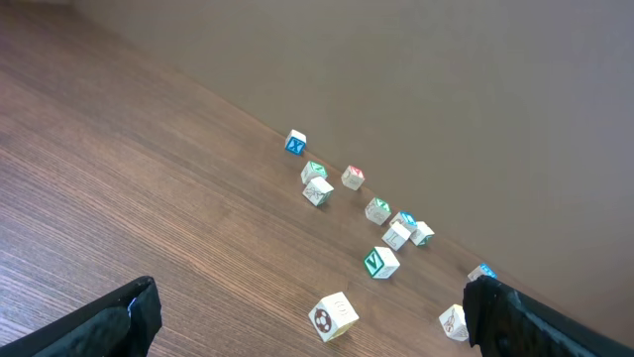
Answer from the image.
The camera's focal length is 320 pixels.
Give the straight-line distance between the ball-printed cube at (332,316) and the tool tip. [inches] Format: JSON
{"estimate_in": 8.6}
